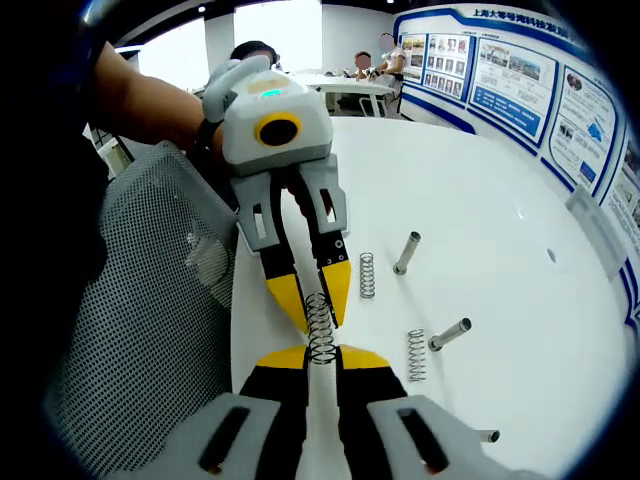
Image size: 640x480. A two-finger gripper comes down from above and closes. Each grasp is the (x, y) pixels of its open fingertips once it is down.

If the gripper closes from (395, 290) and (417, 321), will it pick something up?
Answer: No

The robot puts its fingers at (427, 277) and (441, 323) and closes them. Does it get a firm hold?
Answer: No

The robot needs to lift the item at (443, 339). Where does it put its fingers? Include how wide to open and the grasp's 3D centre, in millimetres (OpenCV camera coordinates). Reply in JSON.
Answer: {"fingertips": [[438, 319], [457, 352]], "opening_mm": 37, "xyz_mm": [112, 80, 155]}

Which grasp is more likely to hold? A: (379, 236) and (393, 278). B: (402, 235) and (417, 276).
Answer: B

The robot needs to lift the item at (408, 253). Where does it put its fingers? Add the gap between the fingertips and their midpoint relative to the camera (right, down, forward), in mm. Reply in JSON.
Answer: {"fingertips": [[404, 243], [410, 267]], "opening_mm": 33, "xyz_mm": [90, 8, 214]}

